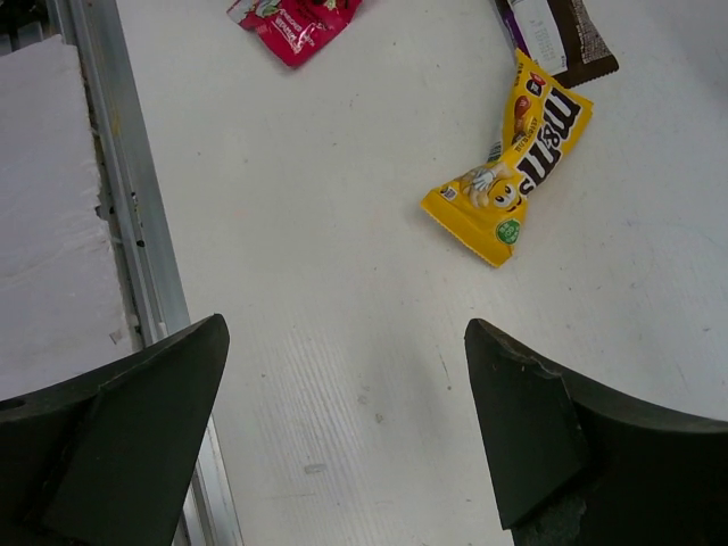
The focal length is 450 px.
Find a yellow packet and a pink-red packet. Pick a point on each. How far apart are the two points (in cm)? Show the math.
Yellow packet: pixel (481, 205), depth: about 26.8 cm
Pink-red packet: pixel (294, 27), depth: about 33.0 cm
Offset in the image plane: about 18.9 cm
Depth offset = 33.0 - 26.8 = 6.2 cm
Straight-line distance = sqrt(offset in the image plane^2 + depth offset^2) = sqrt(18.9^2 + 6.2^2) = 19.9 cm
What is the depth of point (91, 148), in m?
0.343
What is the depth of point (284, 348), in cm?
29.6
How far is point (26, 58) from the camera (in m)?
0.368
